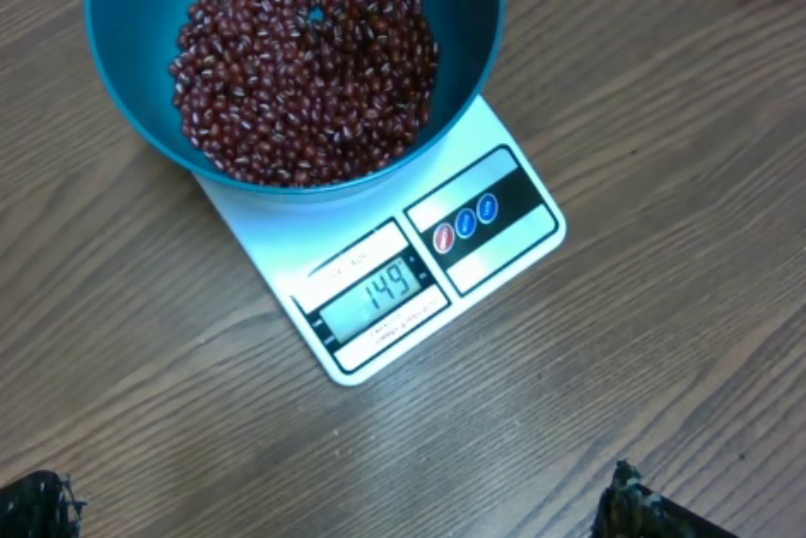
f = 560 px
The white scale at (x=381, y=258) is how far from the camera? A rough figure will do.
Around 29 centimeters

Tell me how far the end effector's fingertips are from the blue bowl at (x=135, y=26). A rough figure will do.
Around 24 centimeters

sideways move needed to align with the white scale at (x=381, y=258)? A rough figure will do.
Right: 2 centimeters

